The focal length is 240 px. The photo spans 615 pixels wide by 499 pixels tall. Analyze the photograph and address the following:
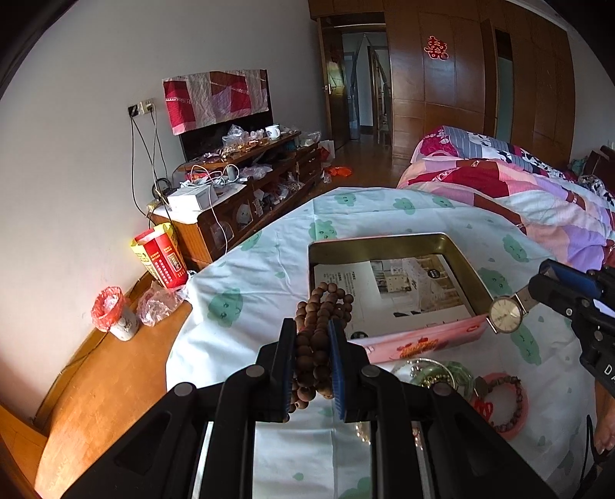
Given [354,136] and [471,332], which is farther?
[354,136]

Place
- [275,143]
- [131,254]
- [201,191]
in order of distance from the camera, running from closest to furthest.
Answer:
[201,191]
[131,254]
[275,143]

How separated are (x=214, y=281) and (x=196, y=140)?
1286 millimetres

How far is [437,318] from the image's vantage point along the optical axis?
24.3cm

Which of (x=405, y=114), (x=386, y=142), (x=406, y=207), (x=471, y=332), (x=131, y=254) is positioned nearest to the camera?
(x=471, y=332)

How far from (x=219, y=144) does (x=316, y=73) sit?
1.972 metres

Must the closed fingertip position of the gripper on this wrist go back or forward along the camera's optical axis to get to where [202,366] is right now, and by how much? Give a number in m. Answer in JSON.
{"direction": "forward", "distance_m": 0.081}

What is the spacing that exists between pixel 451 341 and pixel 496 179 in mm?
784

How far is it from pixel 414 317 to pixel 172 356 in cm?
29.7

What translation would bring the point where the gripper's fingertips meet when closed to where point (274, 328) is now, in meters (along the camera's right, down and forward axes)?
(-0.039, 0.037, 0.124)

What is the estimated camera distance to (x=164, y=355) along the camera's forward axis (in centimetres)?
87.5

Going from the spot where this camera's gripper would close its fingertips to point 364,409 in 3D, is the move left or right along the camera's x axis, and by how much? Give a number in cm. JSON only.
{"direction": "right", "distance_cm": 1.7}

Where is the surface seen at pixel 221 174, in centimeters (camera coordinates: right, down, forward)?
(-48.3, -49.0, 116.7)

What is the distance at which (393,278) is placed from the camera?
0.302m

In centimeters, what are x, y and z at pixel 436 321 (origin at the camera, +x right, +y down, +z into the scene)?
(14.7, 6.7, 24.0)

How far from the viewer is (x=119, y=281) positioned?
41.67 inches

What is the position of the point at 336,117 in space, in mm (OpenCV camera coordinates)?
(381, -2125, 2936)

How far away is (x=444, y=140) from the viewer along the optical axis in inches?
42.74

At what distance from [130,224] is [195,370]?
1286mm

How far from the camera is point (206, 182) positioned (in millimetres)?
1198

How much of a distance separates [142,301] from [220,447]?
1333mm

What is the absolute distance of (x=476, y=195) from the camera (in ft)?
1.719

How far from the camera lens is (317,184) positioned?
6.940ft

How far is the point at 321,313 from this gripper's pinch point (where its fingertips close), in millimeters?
10

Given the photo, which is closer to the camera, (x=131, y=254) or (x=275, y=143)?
(x=131, y=254)

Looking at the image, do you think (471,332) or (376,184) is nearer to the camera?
(471,332)

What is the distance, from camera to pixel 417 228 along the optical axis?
38.7 centimetres
